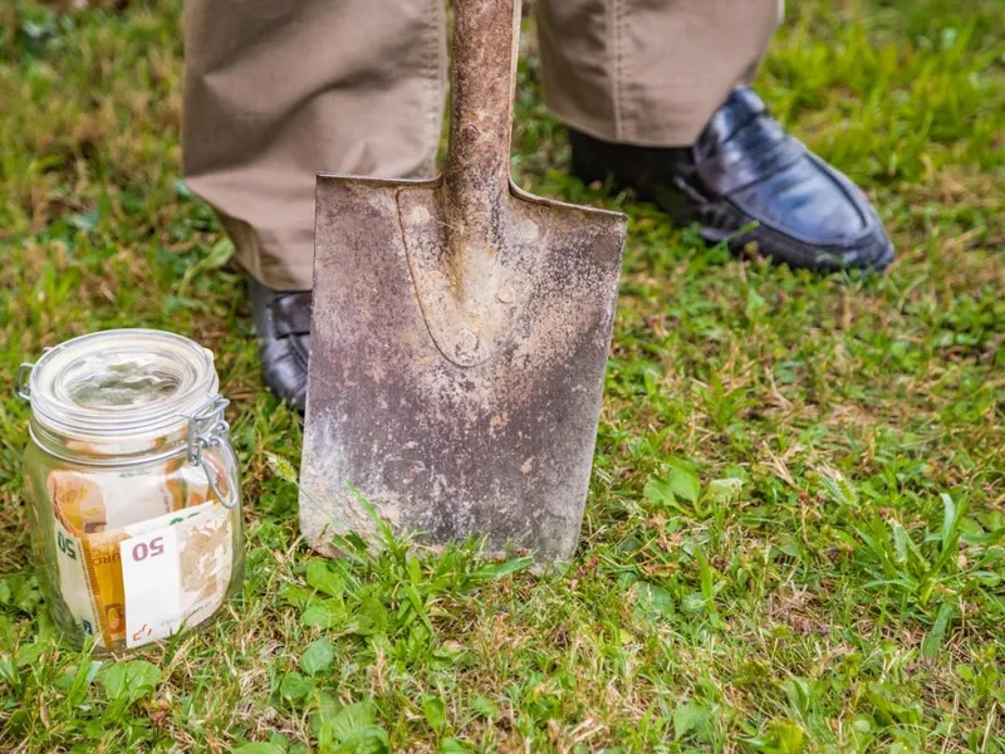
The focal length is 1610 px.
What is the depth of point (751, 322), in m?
1.125
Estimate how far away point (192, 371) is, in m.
0.848
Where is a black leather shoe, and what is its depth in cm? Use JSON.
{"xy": [748, 190], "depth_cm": 122.0}
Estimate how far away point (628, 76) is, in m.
1.191
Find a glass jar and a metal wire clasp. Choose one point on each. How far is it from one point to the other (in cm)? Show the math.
Glass jar: pixel (132, 485), depth ~ 82.3 cm
Metal wire clasp: pixel (210, 437), depth ~ 83.2 cm
Offset across the image ~ 4.5 cm
Depth offset = 83.2 - 82.3 = 0.9 cm
Total distance = sqrt(offset across the image**2 + depth offset**2) = sqrt(4.5**2 + 0.9**2) = 4.6 cm
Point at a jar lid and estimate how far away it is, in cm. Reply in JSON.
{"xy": [121, 382], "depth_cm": 84.4}
